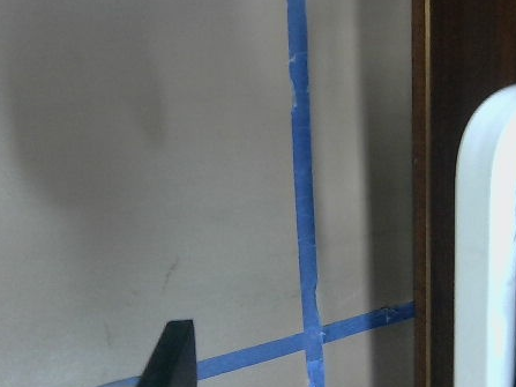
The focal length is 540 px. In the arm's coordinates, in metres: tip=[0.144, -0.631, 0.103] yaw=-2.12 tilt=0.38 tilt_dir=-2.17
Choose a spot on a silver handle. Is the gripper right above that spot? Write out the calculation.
Silver handle: pixel (490, 245)
Going straight down, the gripper lands at: (235, 236)
Gap right in the image ≈ 0.024 m
Gap up in the image ≈ 0.036 m
Image right, in the arm's axes = (cos(yaw), sin(yaw)) = (cos(-2.12), sin(-2.12)) = (-0.522, -0.853)
Image up, in the arm's axes = (-sin(yaw), cos(yaw)) = (0.853, -0.522)
Move = gap right × image right + gap up × image up = 0.024 × (-0.522, -0.853) + 0.036 × (0.853, -0.522) = (0.018, -0.039) m
New position = tip + move = (0.144, -0.631) + (0.018, -0.039) = (0.162, -0.670) m
Distance to move = √(0.018² + (-0.039)²) = 0.043 m
Lined up (within 0.02 m)? 0.043 ≥ 0.02, so no
